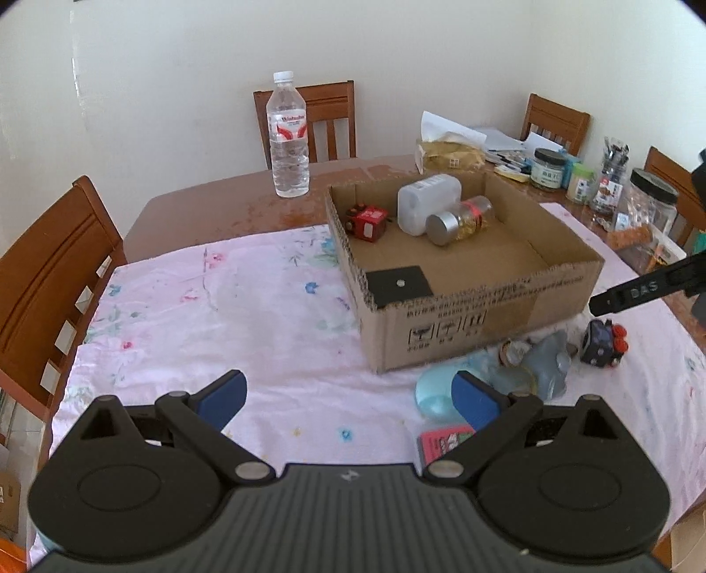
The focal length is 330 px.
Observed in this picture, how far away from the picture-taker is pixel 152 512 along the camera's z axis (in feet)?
0.134

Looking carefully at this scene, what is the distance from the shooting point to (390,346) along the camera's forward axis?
0.247m

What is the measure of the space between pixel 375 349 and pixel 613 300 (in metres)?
0.189

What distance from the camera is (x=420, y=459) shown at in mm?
210

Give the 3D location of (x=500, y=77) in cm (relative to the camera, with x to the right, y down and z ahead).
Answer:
(71.9, -104.4, 118.8)

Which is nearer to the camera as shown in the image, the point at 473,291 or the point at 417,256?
the point at 473,291

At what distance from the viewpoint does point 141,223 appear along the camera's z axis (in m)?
0.529

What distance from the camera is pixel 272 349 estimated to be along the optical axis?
0.962 feet

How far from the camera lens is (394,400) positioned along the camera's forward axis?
252 millimetres

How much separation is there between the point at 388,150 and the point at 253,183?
91.9cm

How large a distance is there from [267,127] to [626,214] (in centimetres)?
115.7

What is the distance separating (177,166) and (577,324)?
1391mm

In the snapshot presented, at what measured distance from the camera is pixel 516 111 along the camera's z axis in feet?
4.334

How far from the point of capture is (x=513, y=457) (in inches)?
2.30

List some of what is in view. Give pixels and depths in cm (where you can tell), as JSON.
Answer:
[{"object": "pink card", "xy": [444, 441], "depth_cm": 21.2}, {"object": "water bottle", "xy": [290, 142]}, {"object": "white bottle", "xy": [426, 201], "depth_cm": 37.9}, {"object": "gold packet", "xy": [451, 153], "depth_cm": 57.1}, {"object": "red toy", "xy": [367, 223], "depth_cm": 38.6}, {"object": "cardboard box", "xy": [482, 309], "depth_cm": 24.6}]

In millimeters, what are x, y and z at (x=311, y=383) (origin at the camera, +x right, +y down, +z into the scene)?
(-31, 72, 265)

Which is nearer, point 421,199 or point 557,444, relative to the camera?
point 557,444

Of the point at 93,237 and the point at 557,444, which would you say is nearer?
the point at 557,444
